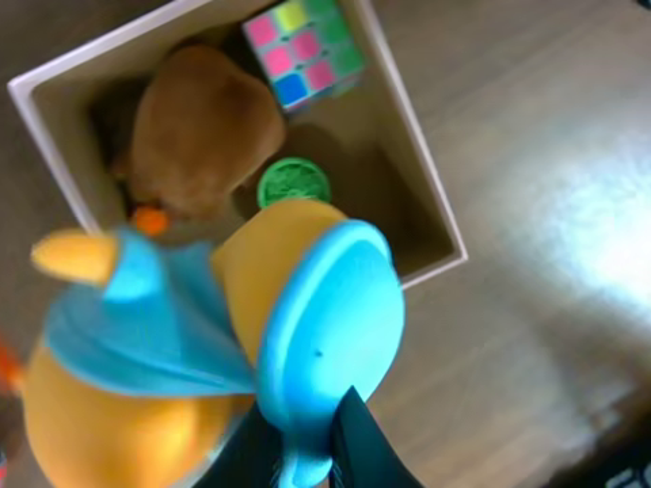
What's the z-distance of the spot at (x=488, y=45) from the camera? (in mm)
Around 331mm
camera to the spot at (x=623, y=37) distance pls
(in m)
Around 0.337m
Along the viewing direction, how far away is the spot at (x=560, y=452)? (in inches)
Around 15.2in
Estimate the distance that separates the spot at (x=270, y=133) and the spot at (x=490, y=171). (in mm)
Around 177mm
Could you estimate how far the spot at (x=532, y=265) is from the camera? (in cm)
Around 36.0cm
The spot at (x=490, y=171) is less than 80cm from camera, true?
Yep
